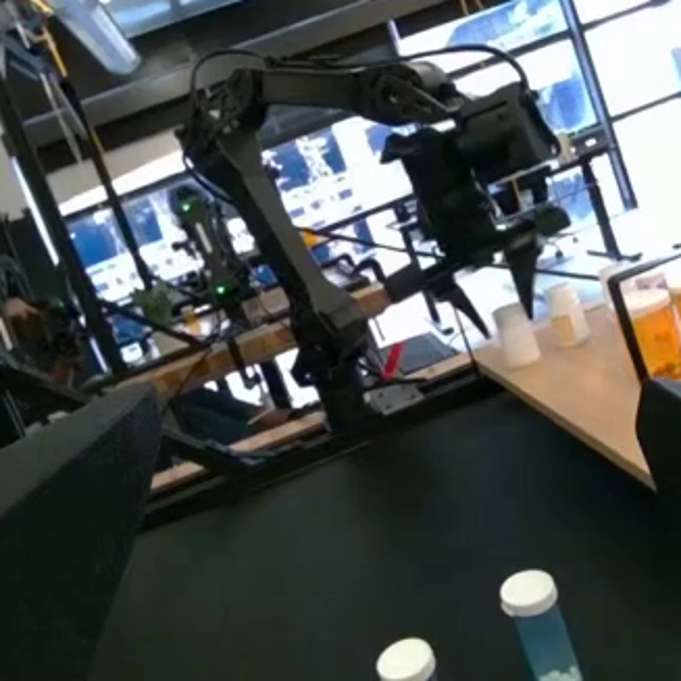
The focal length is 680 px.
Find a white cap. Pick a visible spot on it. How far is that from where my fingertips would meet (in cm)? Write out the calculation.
Where the fingertips would meet: pixel (416, 421), depth ≈ 10.9 cm
White cap: pixel (527, 588), depth ≈ 32.8 cm
Ahead = object depth - fingertip depth = 32.8 - 10.9 = 21.9 cm
Right of the fingertips ≈ 7.5 cm
Down from the fingertips ≈ 11.8 cm
Straight-line distance = sqrt(ahead^2 + right^2 + down^2) = sqrt(21.9^2 + 7.5^2 + 11.8^2) = 26.0 cm
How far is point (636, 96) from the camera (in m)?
4.220
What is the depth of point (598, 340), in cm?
65.9
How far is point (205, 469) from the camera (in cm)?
80.8
